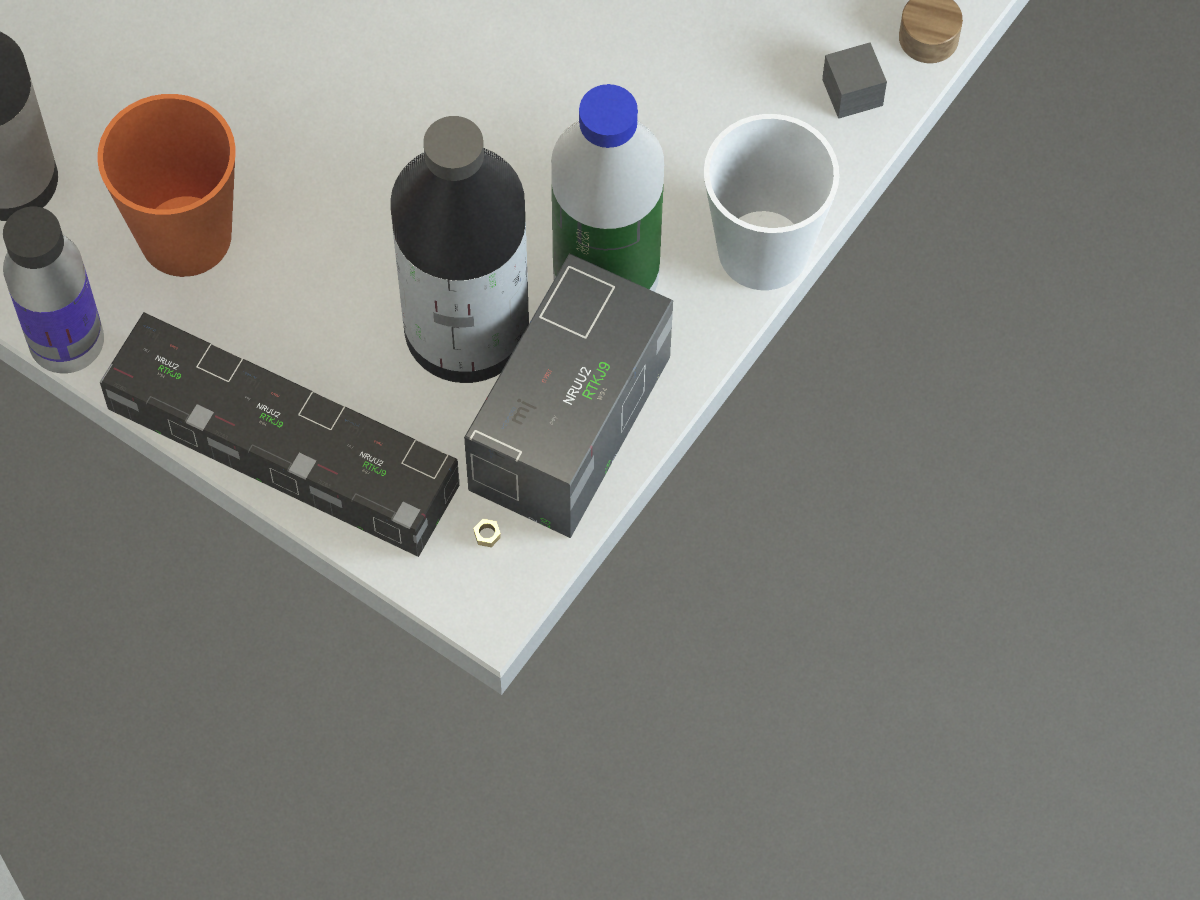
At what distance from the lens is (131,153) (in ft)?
6.014

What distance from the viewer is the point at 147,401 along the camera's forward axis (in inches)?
70.85

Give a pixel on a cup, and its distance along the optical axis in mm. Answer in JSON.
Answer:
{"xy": [172, 173], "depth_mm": 1868}

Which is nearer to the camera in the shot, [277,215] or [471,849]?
[277,215]

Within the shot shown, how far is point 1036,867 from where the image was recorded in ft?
8.249

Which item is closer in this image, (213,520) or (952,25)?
(952,25)

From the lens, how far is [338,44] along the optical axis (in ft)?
6.344

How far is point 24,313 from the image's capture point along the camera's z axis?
1.786 m

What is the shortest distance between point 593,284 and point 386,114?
201mm

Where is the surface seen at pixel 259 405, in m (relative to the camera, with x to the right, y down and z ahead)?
(-0.183, -0.024, 1.799)

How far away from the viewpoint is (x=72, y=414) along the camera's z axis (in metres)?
2.663

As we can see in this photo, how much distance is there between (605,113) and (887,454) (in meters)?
0.988

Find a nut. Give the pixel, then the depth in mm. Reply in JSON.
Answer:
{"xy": [487, 525], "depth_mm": 1807}

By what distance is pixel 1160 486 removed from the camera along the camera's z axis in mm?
2642

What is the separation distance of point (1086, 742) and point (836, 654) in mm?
202

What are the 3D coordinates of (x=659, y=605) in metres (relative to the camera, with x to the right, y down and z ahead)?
(0.046, 0.121, 2.599)

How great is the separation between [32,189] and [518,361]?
1.002 feet

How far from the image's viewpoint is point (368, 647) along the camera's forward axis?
2584 millimetres
